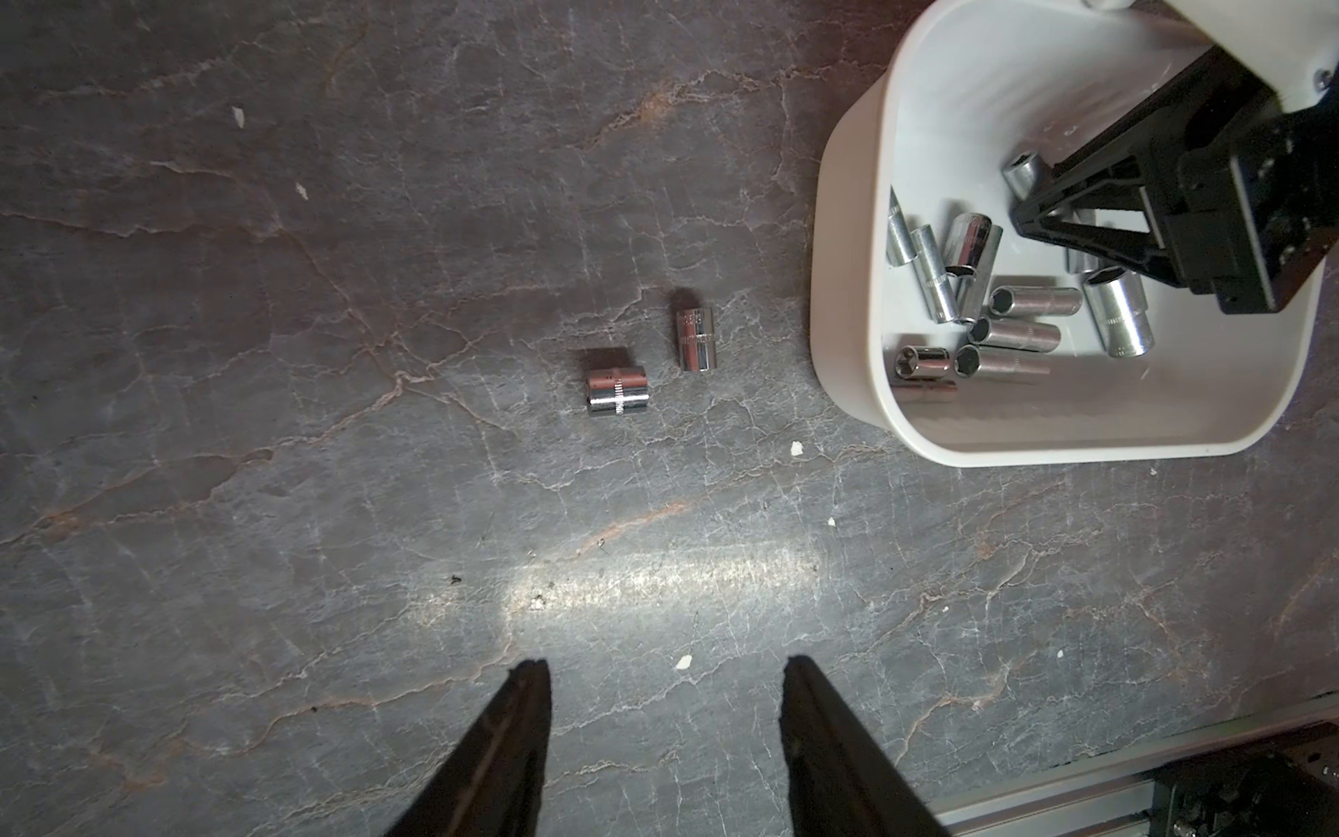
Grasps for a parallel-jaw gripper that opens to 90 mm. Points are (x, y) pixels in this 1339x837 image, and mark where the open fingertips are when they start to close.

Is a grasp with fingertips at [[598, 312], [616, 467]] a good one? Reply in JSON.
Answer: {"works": true}

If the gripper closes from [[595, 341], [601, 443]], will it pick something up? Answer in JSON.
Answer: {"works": true}

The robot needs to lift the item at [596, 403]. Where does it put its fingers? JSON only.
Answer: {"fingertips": [[611, 342], [618, 438]]}

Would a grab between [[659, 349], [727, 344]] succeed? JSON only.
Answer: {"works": true}

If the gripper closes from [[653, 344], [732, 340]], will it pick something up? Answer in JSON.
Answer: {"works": true}

